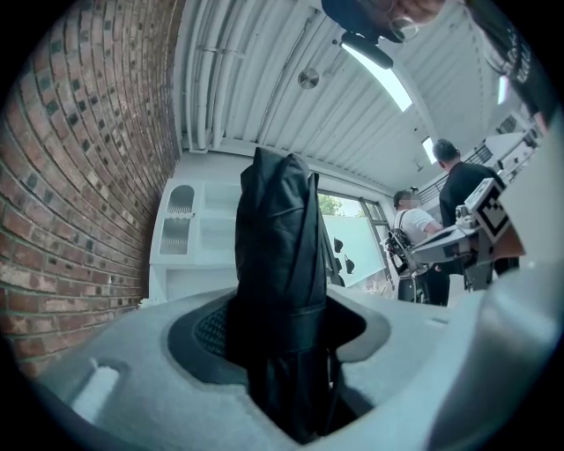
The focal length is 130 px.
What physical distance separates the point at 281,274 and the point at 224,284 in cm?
107.1

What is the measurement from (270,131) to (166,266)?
1.858m

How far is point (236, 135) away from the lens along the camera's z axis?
60.34 inches

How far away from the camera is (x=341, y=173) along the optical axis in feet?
7.558

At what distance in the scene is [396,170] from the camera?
2.586 m

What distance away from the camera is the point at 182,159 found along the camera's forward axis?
50.26 inches

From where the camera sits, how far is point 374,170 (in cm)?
255.0

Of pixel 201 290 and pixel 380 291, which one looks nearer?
pixel 201 290

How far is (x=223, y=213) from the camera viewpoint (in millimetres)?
1129

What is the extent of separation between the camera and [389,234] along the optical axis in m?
1.029

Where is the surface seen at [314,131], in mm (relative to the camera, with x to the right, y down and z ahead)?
(466, -1309, 1648)

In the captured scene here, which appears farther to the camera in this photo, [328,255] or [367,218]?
[367,218]

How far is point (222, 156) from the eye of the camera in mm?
1533

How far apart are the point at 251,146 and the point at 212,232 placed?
1.259 metres

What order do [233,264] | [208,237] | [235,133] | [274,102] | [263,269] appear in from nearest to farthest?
[263,269] → [233,264] → [208,237] → [274,102] → [235,133]

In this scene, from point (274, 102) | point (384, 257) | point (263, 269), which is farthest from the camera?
point (384, 257)

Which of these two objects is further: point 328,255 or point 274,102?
point 328,255

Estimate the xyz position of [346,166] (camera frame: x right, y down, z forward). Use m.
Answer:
(1.291, -1.137, 2.359)

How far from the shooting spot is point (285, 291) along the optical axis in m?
0.075

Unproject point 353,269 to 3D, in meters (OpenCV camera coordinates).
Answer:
(1.228, 0.793, 2.030)

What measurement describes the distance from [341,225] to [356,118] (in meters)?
1.784

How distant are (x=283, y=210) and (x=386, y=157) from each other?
3.334 meters

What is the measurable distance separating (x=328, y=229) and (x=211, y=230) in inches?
69.64
